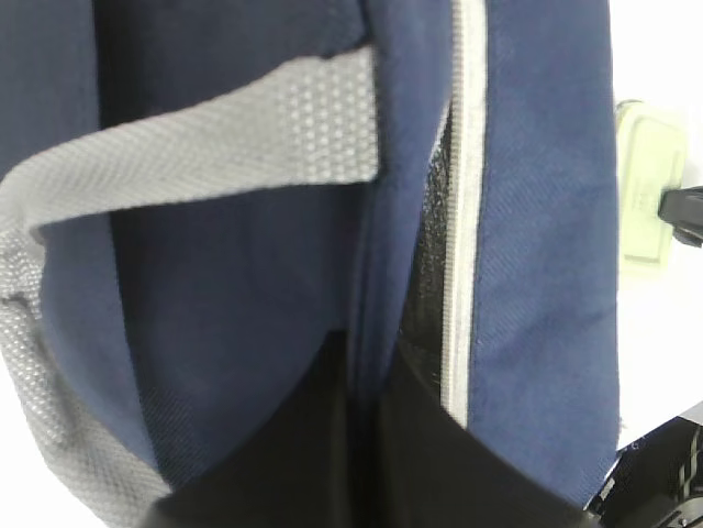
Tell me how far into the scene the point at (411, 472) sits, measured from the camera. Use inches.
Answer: That's 3 inches.
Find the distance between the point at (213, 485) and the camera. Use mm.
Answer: That's 62 millimeters.
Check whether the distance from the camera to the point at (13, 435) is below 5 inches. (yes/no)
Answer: No.
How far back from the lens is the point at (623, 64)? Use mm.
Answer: 452 millimeters, roughly.
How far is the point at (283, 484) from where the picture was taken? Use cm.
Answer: The camera is 6 centimeters from the point at (283, 484).
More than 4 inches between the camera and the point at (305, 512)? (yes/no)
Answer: No.
